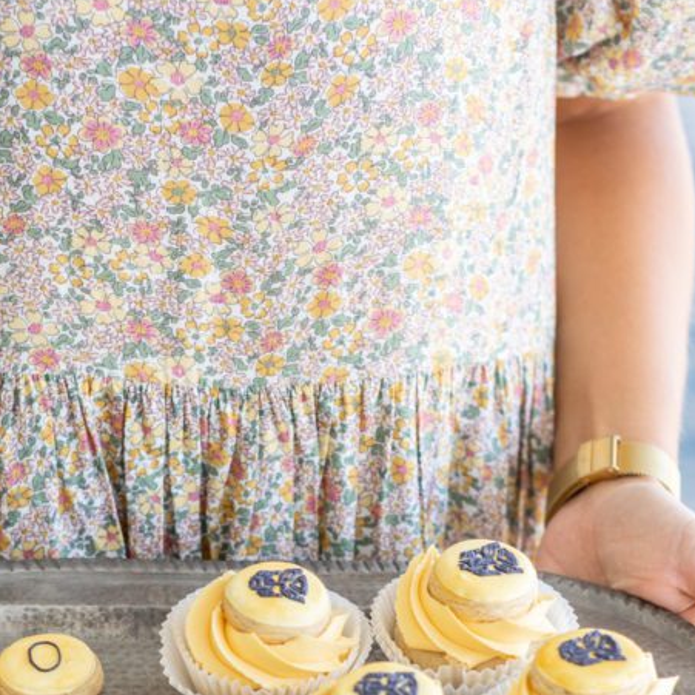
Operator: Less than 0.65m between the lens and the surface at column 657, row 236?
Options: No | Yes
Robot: No
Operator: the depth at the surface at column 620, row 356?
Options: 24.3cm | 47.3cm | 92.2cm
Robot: 92.2cm
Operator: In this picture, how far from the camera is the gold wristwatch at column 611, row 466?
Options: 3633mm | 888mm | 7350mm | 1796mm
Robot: 888mm
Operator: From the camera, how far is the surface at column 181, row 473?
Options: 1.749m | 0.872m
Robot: 0.872m
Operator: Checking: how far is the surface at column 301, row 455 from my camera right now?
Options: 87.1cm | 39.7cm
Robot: 87.1cm
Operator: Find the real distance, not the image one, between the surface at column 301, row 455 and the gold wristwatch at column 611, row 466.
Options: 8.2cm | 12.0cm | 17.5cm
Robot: 12.0cm
